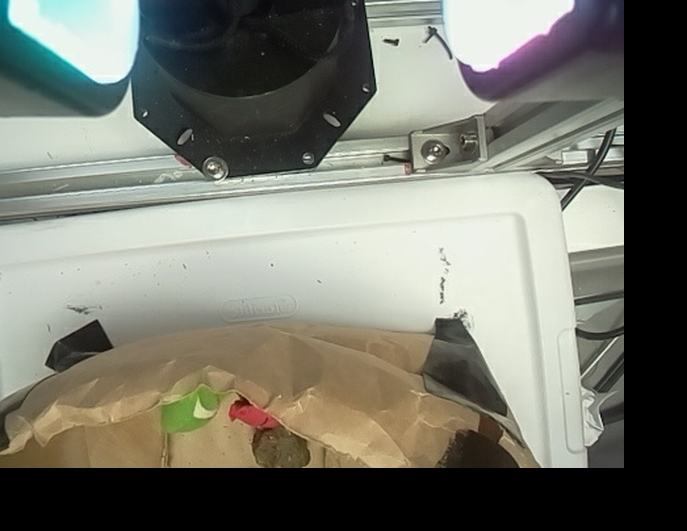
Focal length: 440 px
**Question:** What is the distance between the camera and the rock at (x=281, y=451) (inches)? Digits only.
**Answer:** 10.0

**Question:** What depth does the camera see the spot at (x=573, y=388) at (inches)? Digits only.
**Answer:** 11.4

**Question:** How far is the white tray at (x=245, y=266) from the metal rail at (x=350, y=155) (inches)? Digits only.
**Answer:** 3.7

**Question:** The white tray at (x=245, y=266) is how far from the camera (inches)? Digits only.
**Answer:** 10.6

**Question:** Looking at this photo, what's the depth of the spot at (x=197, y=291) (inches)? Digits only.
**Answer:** 10.5

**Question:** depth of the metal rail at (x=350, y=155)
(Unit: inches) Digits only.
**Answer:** 10.7

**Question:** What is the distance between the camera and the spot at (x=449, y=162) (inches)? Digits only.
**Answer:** 10.7

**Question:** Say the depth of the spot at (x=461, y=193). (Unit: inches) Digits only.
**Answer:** 11.0

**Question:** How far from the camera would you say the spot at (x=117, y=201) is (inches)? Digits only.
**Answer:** 10.2

